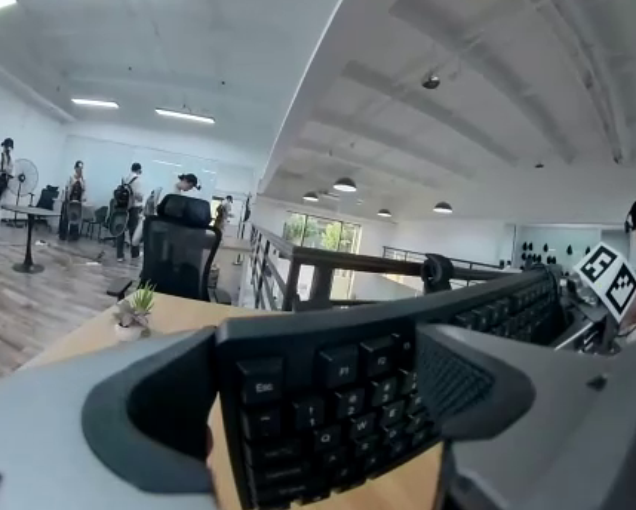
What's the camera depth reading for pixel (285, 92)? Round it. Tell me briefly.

3.5 meters from the camera.

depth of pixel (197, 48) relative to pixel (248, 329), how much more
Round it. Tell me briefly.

Approximately 2.2 meters.

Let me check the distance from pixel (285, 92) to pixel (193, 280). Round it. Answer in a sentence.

The distance is about 3.8 meters.

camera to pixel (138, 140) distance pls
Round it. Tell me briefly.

Around 3.7 meters.

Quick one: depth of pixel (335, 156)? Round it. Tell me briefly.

5.4 meters, roughly.

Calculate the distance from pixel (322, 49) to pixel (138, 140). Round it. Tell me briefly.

5.1 meters or so.

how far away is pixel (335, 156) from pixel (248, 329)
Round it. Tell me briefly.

About 6.0 meters apart.

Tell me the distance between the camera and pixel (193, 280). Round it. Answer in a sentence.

Pixel (193, 280) sits about 1.4 meters away.

